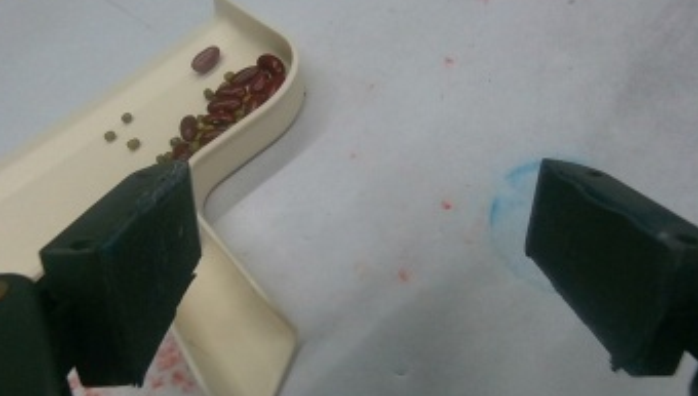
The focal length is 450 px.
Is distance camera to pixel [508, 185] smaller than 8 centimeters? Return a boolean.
false

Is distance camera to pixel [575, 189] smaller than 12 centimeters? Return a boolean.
true

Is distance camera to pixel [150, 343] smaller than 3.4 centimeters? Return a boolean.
false

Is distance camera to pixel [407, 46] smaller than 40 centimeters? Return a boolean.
true

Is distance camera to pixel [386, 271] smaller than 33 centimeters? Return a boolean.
true

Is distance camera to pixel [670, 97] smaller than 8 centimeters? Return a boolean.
false

